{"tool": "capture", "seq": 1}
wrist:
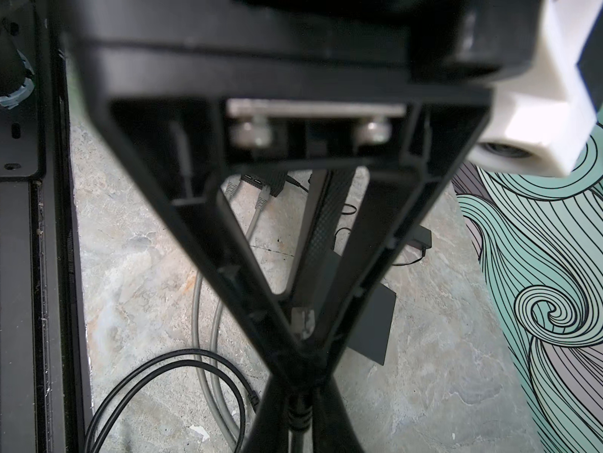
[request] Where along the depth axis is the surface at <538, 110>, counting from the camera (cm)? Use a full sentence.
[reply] The camera depth at the surface at <538, 110> is 7.3cm.
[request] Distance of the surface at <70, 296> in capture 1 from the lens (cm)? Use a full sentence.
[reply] The photo places the surface at <70, 296> in capture 1 at a depth of 24.3cm.
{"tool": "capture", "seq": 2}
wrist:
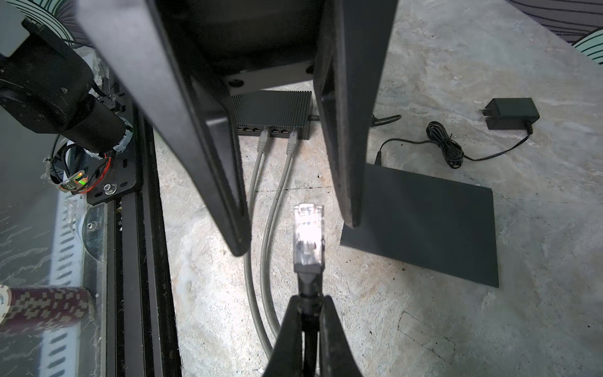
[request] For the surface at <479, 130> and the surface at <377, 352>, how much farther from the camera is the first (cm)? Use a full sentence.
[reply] The additional distance from the camera to the surface at <479, 130>, beyond the surface at <377, 352>, is 9.5cm.
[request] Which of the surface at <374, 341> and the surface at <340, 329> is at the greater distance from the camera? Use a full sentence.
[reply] In terms of distance to the camera, between the surface at <374, 341> and the surface at <340, 329> the larger belongs to the surface at <374, 341>.
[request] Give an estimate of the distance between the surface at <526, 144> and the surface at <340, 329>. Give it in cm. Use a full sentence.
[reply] The Euclidean distance from the surface at <526, 144> to the surface at <340, 329> measures 38.1cm.
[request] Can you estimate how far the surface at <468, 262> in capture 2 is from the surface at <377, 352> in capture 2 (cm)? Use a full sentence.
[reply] distance from the surface at <377, 352> in capture 2 to the surface at <468, 262> in capture 2 is roughly 12.7cm
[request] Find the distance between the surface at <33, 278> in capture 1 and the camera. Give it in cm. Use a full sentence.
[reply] From the look of it, the surface at <33, 278> in capture 1 is 23.4cm from the camera.
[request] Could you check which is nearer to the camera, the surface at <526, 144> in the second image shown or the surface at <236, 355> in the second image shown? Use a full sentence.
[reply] Between the surface at <526, 144> in the second image shown and the surface at <236, 355> in the second image shown, the one that comes first in depth is the surface at <236, 355> in the second image shown.
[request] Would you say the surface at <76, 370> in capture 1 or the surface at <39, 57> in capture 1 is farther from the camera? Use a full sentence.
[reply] Depth comparison of the surface at <76, 370> in capture 1 and the surface at <39, 57> in capture 1: the farther is the surface at <39, 57> in capture 1.
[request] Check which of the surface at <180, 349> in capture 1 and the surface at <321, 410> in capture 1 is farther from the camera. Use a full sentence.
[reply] Between the surface at <180, 349> in capture 1 and the surface at <321, 410> in capture 1, the greater distance from the camera belongs to the surface at <180, 349> in capture 1.
